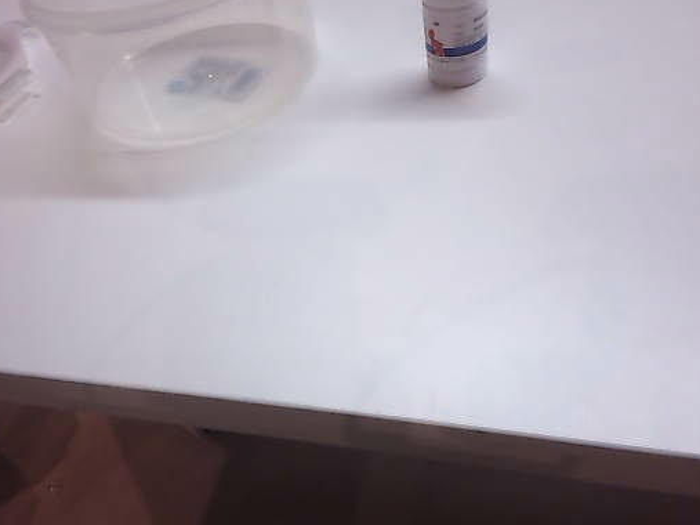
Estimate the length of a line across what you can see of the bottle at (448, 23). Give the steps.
True span ≈ 3.2 cm
Edge pixels: (424, 25), (487, 22)
Span in the image = sqrt((487 - 424)^2 + (25 - 22)^2) = 63 px
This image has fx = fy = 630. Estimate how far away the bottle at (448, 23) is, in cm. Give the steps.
Distance from the camera = focal length * true span / span in the image = 630 * 3.2 / 63 = 32.0 cm
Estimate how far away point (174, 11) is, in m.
0.28
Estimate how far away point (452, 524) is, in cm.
89.1
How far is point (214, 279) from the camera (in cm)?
26.9
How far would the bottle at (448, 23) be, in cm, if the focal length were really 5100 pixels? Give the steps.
Distance from the camera = focal length * true span / span in the image = 5100 * 3.2 / 63 = 259.0 cm
